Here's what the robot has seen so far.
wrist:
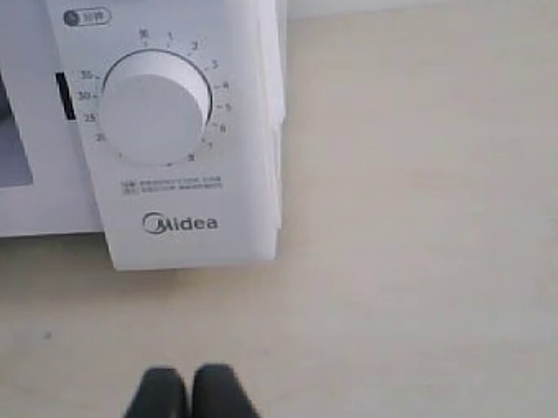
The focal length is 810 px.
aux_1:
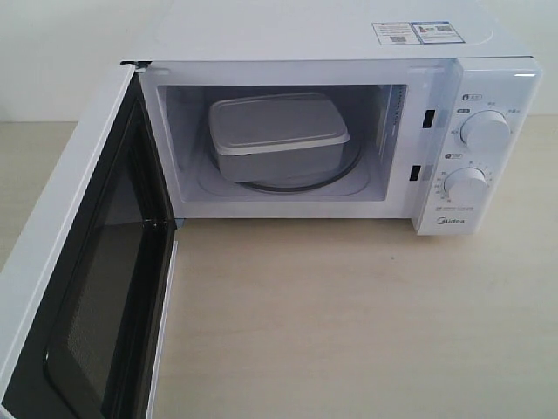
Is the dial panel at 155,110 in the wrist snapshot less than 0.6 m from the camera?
yes
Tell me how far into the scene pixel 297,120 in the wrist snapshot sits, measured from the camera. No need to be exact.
0.54 m
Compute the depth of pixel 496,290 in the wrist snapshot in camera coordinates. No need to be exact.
0.39 m
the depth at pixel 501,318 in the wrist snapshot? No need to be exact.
0.38 m
